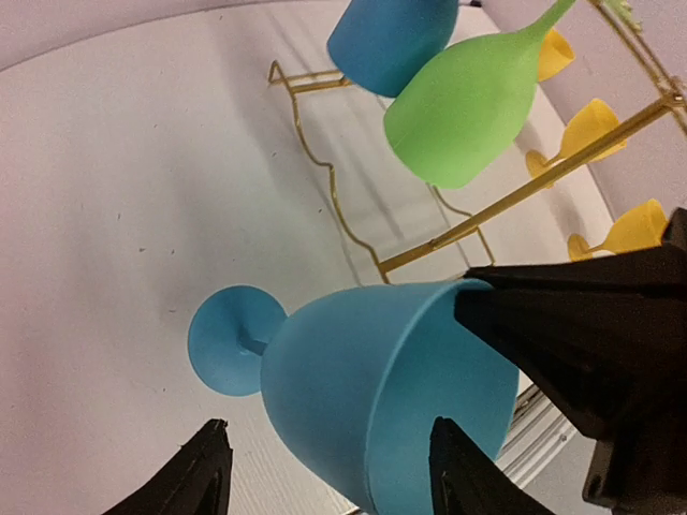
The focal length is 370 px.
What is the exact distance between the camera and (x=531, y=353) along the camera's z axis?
111 mm

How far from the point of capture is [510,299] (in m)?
0.10

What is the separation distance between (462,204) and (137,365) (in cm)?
44.5

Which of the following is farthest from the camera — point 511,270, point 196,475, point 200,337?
point 200,337

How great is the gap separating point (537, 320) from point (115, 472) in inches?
15.25

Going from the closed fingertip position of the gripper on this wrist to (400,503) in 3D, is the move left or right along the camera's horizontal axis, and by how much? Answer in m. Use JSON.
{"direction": "right", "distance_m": 0.025}

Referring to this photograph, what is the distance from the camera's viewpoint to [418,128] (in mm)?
217

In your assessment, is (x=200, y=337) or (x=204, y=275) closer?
(x=200, y=337)

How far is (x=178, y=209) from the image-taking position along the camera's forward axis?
1.218ft

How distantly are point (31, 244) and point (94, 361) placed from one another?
152 mm

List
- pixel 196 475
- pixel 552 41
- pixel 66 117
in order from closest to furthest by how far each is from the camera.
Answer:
pixel 196 475 → pixel 66 117 → pixel 552 41

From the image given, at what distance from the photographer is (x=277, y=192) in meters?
0.41

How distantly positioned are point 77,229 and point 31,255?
2.56 inches

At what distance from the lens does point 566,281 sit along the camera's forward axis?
9.8cm

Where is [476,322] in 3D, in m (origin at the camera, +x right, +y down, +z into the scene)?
(0.049, 0.025, 0.118)

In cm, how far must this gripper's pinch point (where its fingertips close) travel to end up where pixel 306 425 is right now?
1.0

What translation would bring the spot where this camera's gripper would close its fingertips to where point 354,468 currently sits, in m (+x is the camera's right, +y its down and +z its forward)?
(0.006, 0.002, -0.011)

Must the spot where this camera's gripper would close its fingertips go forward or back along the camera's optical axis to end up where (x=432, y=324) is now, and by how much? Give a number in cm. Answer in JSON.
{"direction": "forward", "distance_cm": 4.8}

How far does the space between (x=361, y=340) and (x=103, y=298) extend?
0.33 m

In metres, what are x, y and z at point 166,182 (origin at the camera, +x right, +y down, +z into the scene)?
(-0.186, -0.076, 0.375)

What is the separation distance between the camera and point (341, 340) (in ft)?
0.33

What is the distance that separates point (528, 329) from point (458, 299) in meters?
0.03

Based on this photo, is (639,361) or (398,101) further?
(398,101)

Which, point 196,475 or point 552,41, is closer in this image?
point 196,475

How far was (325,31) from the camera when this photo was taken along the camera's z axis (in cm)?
51.1

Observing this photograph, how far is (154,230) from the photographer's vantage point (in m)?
0.36

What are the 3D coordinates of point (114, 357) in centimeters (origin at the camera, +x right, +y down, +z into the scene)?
(-21.9, 10.6, 30.9)
